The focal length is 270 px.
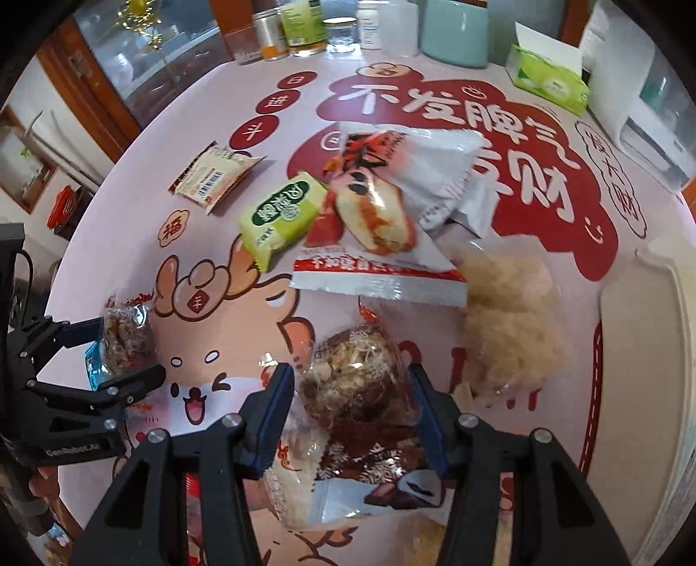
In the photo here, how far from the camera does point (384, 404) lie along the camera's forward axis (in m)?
0.102

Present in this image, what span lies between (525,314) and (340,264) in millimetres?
101

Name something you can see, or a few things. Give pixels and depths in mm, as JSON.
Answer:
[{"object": "printed table", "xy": [143, 227], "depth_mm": 202}]

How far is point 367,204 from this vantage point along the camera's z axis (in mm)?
109

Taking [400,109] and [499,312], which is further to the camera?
[400,109]

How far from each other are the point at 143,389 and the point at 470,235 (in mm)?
234

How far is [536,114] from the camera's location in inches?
8.54

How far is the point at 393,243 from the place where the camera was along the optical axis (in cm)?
11.2

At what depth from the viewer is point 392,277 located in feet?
0.412

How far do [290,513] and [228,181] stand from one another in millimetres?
231

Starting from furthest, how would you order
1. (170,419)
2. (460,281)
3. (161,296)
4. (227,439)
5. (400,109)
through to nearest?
(400,109) > (161,296) > (170,419) > (460,281) > (227,439)

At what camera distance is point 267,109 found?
243 mm

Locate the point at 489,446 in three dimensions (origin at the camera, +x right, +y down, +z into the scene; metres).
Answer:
(0.041, 0.043, 0.062)

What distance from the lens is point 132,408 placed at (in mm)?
143

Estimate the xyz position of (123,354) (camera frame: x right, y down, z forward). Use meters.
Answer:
(-0.147, 0.036, 0.124)

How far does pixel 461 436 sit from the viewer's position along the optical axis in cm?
7.1

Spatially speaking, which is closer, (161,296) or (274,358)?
(274,358)

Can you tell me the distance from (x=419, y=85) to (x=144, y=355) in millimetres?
391
